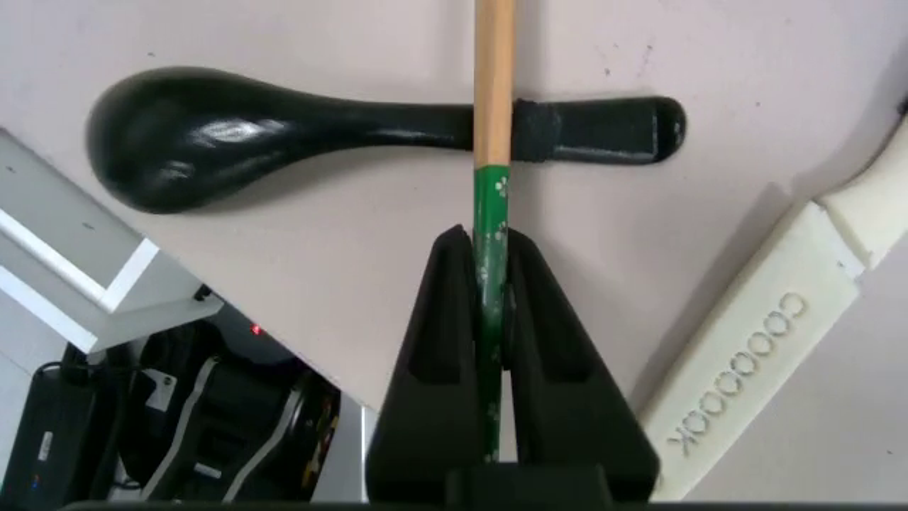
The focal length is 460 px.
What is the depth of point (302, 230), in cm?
14.2
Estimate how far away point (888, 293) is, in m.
0.142
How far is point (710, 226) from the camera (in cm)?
14.2
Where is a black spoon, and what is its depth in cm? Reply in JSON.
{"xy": [284, 121], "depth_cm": 11.4}
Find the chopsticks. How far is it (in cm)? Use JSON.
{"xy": [494, 85], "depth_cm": 10.8}
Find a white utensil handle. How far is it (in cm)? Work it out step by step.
Position in the image: (751, 383)
Endpoints: (738, 274), (821, 339)
Apparent span = √((821 - 738)² + (339 - 274)²) = 105 px
Real span ≈ 3.0 cm
Distance = focal length · real span / apparent span = 460 · 3.0 / 105 = 13.1 cm
